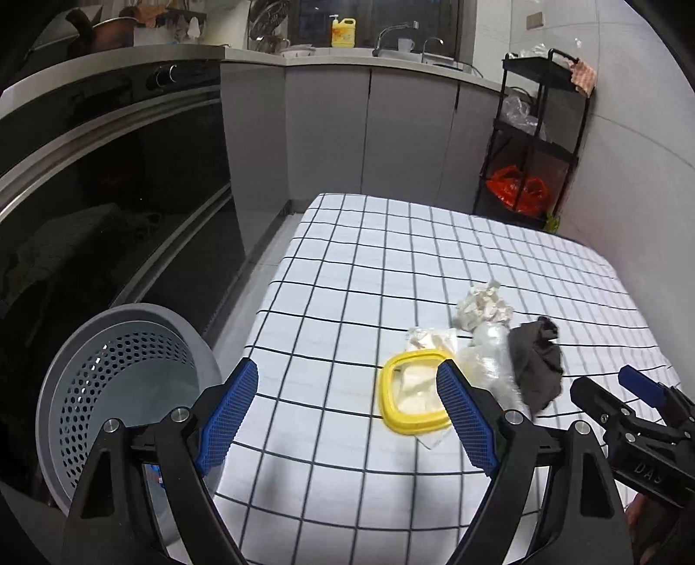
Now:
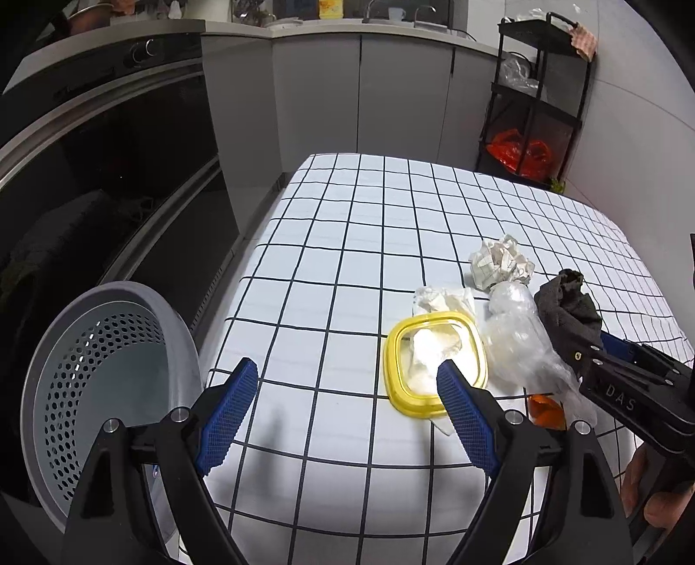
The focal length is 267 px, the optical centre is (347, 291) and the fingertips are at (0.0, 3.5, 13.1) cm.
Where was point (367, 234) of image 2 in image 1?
[370, 277]
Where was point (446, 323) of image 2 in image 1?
[431, 358]
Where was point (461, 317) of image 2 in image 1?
[443, 355]
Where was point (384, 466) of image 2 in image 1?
[376, 473]
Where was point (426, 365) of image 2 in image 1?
[413, 392]
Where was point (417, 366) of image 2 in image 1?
[406, 392]
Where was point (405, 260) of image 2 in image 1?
[401, 302]
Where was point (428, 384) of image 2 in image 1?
[415, 407]
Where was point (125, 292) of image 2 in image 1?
[146, 313]
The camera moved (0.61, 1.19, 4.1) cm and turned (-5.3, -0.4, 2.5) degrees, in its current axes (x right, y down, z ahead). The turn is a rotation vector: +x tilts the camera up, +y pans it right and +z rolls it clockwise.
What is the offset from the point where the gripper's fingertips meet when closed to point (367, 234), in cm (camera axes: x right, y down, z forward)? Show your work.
Match in image 1: (370, 277)
Lens distortion: small
With the camera's turn undone = (370, 277) rotated by (5.3, 0.4, -2.5) degrees = (371, 251)
Parallax in y = 251 - 234 = 17 px
Pixels from centre = 251 - 291 = -40 px
Depth = (focal length * move down - pixels from centre * move ahead) / parallax = (267 * 1.19 - (-40) * 4.1) / 17 = (317.73 - (-164)) / 17 = 481.73 / 17 = 28.3 cm
Right of the camera = (x - centre x) * depth / focal length = (367 - 347) * 28.3 / 267 = 2.1 cm
Down from the camera = (y - centre y) * depth / focal length = (234 - 291) * 28.3 / 267 = -6.0 cm
Offset = (right, down, depth) - fingertips = (2.1, -6.0, 28.3) - (0.0, 3.5, 13.1) = (2.1, -9.5, 15.2) cm
Would the fingertips close on that exact spot? no
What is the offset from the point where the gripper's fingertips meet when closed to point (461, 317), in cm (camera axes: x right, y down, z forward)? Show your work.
Match in image 1: (443, 355)
Lens distortion: small
With the camera's turn undone = (443, 355) rotated by (5.3, 0.4, -2.5) degrees = (446, 325)
Parallax in x = 446 - 461 = -15 px
Pixels from centre = 446 - 347 = 99 px
Depth = (focal length * move right - pixels from centre * move ahead) / parallax = (267 * 0.61 - 99 * 4.1) / (-15) = (162.87 - 405.9) / (-15) = -243.03 / (-15) = 16.2 cm
Right of the camera: about 7.4 cm
Down from the camera: about 1.7 cm
Offset = (right, down, depth) - fingertips = (7.4, 1.7, 16.2) - (0.0, 3.5, 13.1) = (7.4, -1.8, 3.1) cm
Would the fingertips close on that exact spot? no
